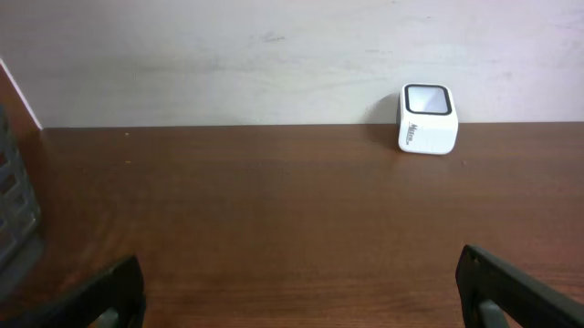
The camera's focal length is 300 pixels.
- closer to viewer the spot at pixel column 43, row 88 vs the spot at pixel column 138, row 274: The spot at pixel column 138, row 274
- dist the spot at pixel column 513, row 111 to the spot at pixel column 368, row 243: 506 mm
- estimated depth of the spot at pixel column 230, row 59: 564 mm
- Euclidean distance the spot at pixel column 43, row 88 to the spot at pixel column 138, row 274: 711 mm
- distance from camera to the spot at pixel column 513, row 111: 608 mm
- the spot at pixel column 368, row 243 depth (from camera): 329 mm
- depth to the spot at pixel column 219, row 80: 585 mm
